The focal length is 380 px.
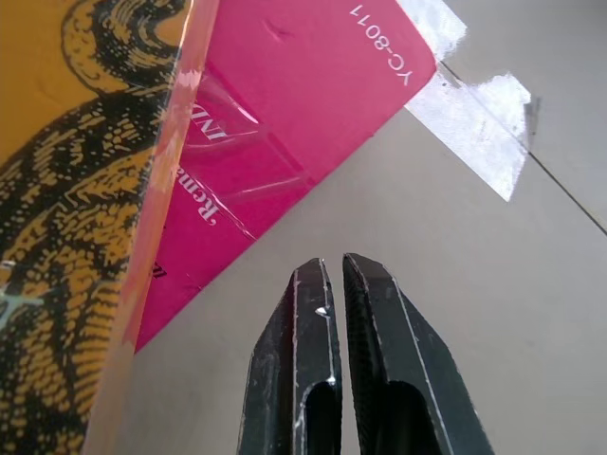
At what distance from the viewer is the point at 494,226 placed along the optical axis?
0.175 m

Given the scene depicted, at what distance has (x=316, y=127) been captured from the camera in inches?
4.90

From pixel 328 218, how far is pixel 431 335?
7.0 centimetres

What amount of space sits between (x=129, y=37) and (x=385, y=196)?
10.6 cm

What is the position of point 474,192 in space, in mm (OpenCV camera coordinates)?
(82, -16, 173)

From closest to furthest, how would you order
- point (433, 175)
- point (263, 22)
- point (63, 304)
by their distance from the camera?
point (63, 304) < point (263, 22) < point (433, 175)

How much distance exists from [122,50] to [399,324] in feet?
0.246

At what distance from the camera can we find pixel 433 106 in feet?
0.545

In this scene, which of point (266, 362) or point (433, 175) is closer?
point (266, 362)

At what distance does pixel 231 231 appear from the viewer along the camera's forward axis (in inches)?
4.33

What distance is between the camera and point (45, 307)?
0.062 m

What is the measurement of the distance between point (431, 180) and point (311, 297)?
0.110 m

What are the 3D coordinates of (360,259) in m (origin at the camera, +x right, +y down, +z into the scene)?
(0.015, 0.007, 0.088)

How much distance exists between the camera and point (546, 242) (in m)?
0.187

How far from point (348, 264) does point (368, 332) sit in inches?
0.91

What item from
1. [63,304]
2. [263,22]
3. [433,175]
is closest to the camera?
[63,304]

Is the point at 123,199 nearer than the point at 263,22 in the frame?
Yes

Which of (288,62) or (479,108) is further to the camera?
(479,108)

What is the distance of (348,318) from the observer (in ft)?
0.272

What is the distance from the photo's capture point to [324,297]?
0.245ft

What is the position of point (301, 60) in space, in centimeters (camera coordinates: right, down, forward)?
(0.1, -5.5, 12.3)

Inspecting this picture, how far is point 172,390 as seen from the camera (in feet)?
0.325

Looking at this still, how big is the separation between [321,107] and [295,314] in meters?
0.079
